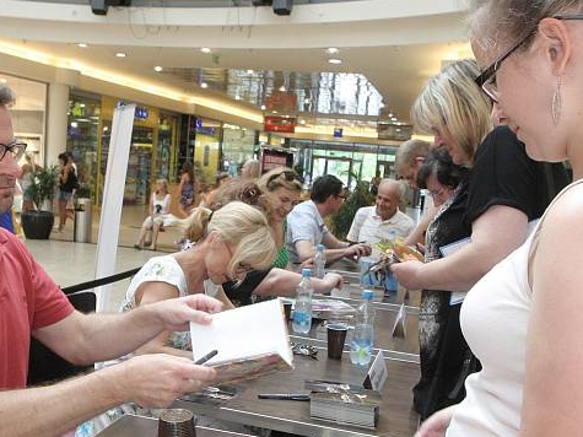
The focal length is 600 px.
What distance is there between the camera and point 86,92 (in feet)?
46.2

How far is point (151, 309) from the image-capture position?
1.85 metres

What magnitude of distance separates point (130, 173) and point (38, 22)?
744cm

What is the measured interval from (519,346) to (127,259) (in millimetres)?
9515

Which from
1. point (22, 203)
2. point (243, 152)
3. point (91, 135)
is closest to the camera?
point (22, 203)

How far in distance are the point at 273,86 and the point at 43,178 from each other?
592 cm

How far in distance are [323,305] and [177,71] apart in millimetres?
11418

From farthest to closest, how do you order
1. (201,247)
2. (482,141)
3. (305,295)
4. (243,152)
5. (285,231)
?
(243,152)
(285,231)
(305,295)
(201,247)
(482,141)

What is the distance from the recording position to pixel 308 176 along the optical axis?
27021mm

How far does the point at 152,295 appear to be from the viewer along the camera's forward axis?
2314 mm

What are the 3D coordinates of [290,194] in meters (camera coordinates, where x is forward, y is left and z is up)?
(4.60, 0.01, 0.18)

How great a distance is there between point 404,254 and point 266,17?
7.37 m

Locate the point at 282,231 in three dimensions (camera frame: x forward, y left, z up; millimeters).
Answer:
(4951, 72, -111)

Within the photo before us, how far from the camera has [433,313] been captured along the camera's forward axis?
1.96 metres

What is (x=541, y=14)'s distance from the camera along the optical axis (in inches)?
30.8

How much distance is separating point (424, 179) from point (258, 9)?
20.1ft

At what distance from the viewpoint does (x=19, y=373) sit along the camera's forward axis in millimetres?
1634

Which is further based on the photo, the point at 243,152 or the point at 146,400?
the point at 243,152

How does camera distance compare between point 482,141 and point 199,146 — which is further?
point 199,146

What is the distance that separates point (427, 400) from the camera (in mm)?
1854

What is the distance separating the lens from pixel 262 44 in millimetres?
9635

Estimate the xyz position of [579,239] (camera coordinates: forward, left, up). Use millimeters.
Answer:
(655, -316, -24)

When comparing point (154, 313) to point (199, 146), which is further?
point (199, 146)
